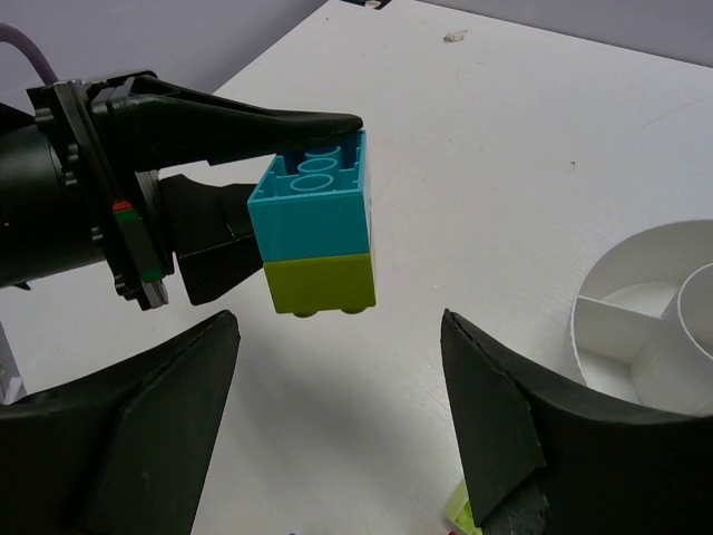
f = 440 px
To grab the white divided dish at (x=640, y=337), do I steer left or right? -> Right.
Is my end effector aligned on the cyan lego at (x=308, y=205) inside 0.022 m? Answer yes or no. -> No.
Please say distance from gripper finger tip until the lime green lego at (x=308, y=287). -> 0.025 m.
